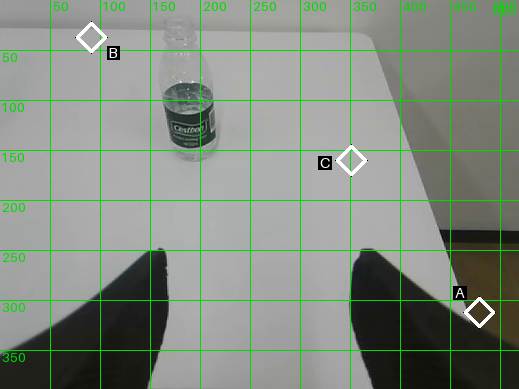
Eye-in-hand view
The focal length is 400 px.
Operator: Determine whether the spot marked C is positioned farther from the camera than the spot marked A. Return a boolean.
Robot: false
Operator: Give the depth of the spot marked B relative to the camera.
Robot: The camera is 65.8 centimeters from the spot marked B.
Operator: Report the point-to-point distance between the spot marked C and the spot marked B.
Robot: ~46.9 centimeters
